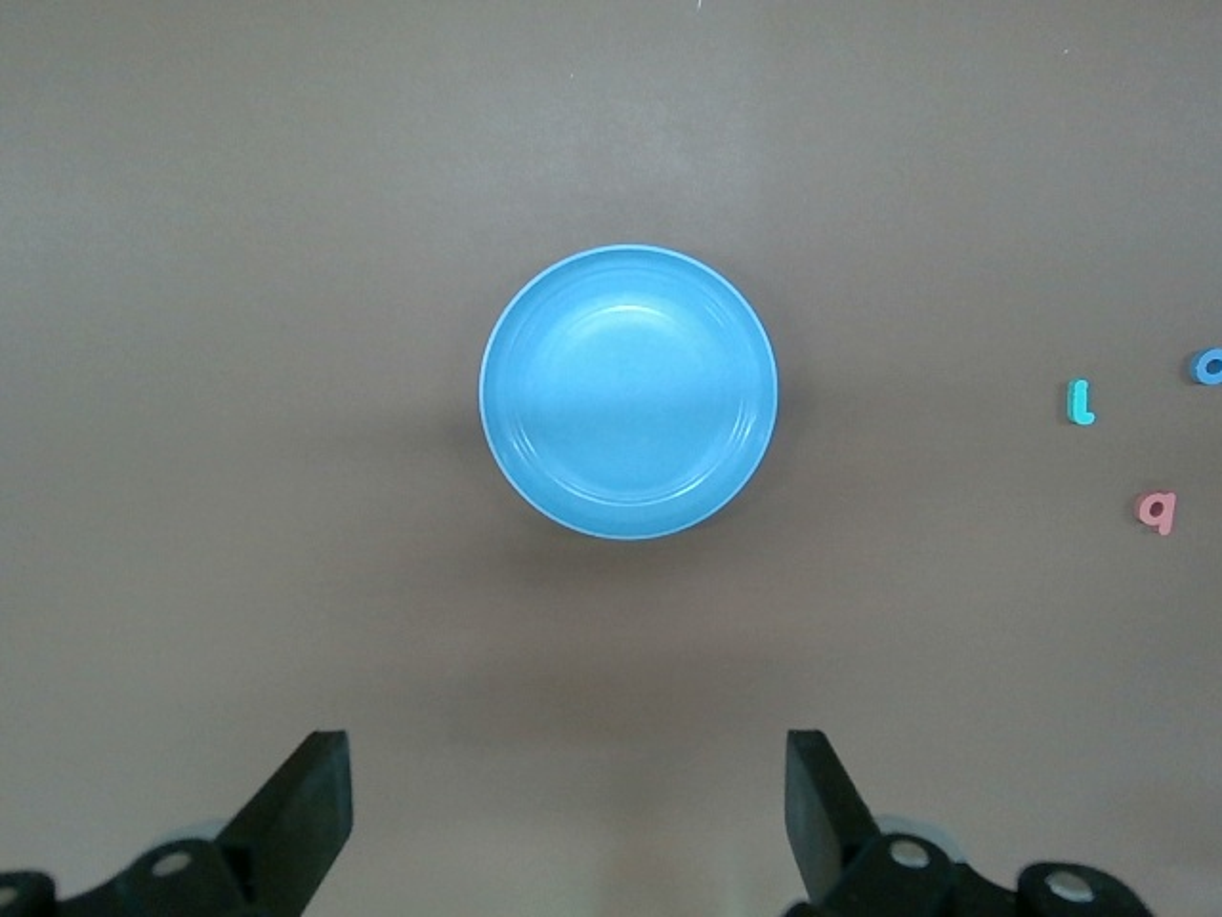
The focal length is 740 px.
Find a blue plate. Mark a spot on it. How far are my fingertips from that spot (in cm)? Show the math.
Where the fingertips would meet: pixel (570, 746), depth ≈ 16.4 cm
Blue plate: pixel (631, 373), depth ≈ 50.3 cm
Ahead = object depth - fingertip depth = 50.3 - 16.4 = 33.9 cm
Right of the fingertips ≈ 2.0 cm
Down from the fingertips ≈ -12.5 cm
Total distance = sqrt(ahead^2 + right^2 + down^2) = sqrt(33.9^2 + 2.0^2 + (-12.5)^2) = 36.2 cm
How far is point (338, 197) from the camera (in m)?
0.48
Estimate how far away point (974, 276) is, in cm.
49.4
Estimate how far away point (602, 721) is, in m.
0.57
